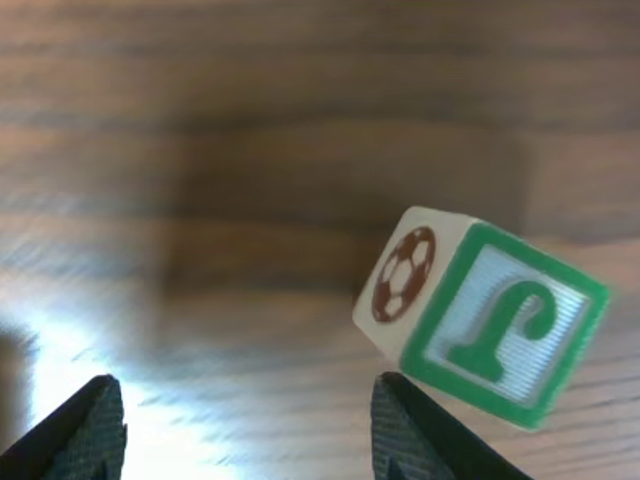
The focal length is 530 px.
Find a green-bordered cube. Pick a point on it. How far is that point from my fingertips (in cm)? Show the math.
Where the fingertips would meet: pixel (241, 415), depth ≈ 9.5 cm
Green-bordered cube: pixel (479, 311), depth ≈ 9.0 cm
Forward = object depth − fingertip depth = 9.0 − 9.5 = -0.5 cm
Right of the fingertips ≈ 4.1 cm
Down from the fingertips ≈ -2.0 cm
Straight-line distance = √(forward² + right² + down²) = √((-0.5)² + 4.1² + (-2.0)²) = 4.6 cm
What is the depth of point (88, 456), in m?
0.080
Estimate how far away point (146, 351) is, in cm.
11.8
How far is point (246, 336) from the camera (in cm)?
11.9
